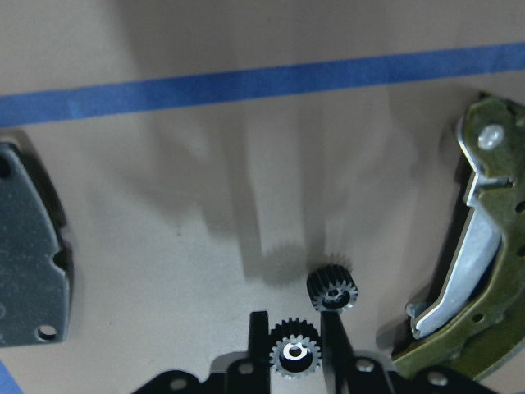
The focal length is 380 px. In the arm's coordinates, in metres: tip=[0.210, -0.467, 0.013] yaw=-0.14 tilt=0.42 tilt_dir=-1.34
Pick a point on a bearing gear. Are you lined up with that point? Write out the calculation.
Bearing gear: at (293, 355)
Spot straight below the gripper: (294, 335)
Offset right in the picture: about -0.001 m
Offset up in the picture: about -0.004 m
Picture right, in the arm's axes = (cos(yaw), sin(yaw)) = (cos(-0.14), sin(-0.14)) = (0.990, -0.140)
Picture up, in the arm's axes = (-sin(yaw), cos(yaw)) = (0.140, 0.990)
Move = offset right * picture right + offset up * picture up = -0.001 * (0.990, -0.140) + (-0.004) * (0.140, 0.990) = (-0.002, -0.004) m
Target = tip + move = (0.210, -0.467) + (-0.002, -0.004) = (0.208, -0.471) m
Distance to move = sqrt((-0.002)^2 + (-0.004)^2) = 0.004 m
Lined up (within 0.02 m)? 0.004 < 0.02, so yes
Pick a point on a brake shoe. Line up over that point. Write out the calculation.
Brake shoe: at (484, 246)
Spot straight below the gripper: (294, 335)
Offset right in the picture: about 0.086 m
Offset up in the picture: about 0.028 m
Picture right, in the arm's axes = (cos(yaw), sin(yaw)) = (cos(-0.14), sin(-0.14)) = (0.990, -0.140)
Picture up, in the arm's axes = (-sin(yaw), cos(yaw)) = (0.140, 0.990)
Move = offset right * picture right + offset up * picture up = 0.086 * (0.990, -0.140) + 0.028 * (0.140, 0.990) = (0.089, 0.016) m
Target = tip + move = (0.210, -0.467) + (0.089, 0.016) = (0.299, -0.451) m
Distance to move = sqrt(0.089^2 + 0.016^2) = 0.090 m
Lined up already (within 0.02 m)? 0.090 >= 0.02, so no
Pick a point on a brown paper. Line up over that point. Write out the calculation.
Brown paper: at (205, 163)
Spot straight below the gripper: (294, 335)
Offset right in the picture: about -0.029 m
Offset up in the picture: about 0.073 m
Picture right, in the arm's axes = (cos(yaw), sin(yaw)) = (cos(-0.14), sin(-0.14)) = (0.990, -0.140)
Picture up, in the arm's axes = (-sin(yaw), cos(yaw)) = (0.140, 0.990)
Move = offset right * picture right + offset up * picture up = -0.029 * (0.990, -0.140) + 0.073 * (0.140, 0.990) = (-0.018, 0.076) m
Target = tip + move = (0.210, -0.467) + (-0.018, 0.076) = (0.192, -0.391) m
Distance to move = sqrt((-0.018)^2 + 0.076^2) = 0.078 m
Lined up already (within 0.02 m)? 0.078 >= 0.02, so no
